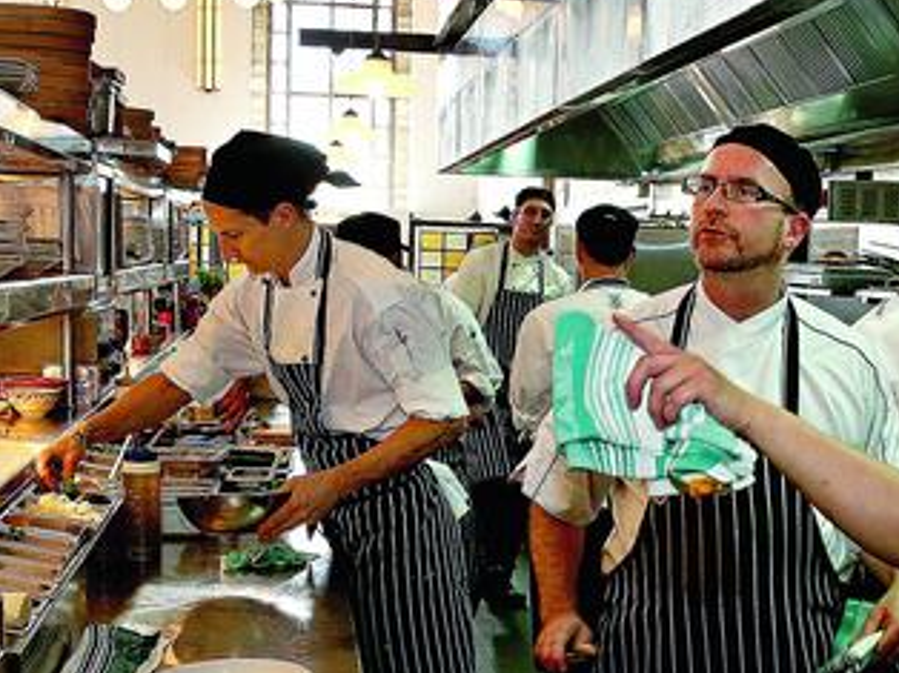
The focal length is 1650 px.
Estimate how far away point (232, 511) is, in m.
4.254
